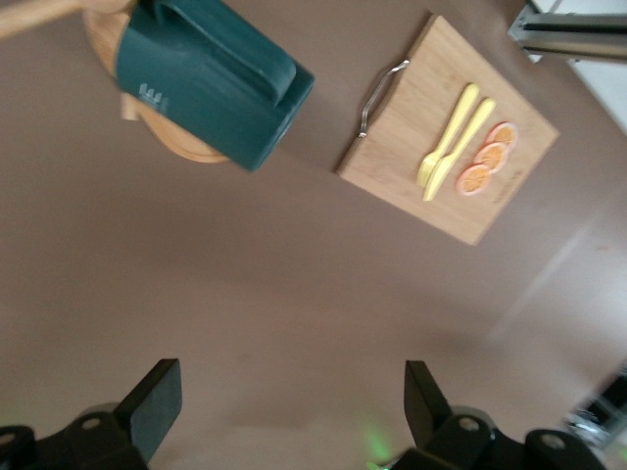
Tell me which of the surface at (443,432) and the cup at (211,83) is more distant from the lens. The farther one is the cup at (211,83).
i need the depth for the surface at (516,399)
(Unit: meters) Estimated at 1.146 m.
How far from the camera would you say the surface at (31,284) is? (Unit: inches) Looks like 18.9 in.
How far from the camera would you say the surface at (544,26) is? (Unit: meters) The depth is 0.511 m.
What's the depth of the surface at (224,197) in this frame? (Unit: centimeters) Close to 51.4 cm.
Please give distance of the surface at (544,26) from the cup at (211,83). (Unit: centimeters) Estimated: 51.8 cm.
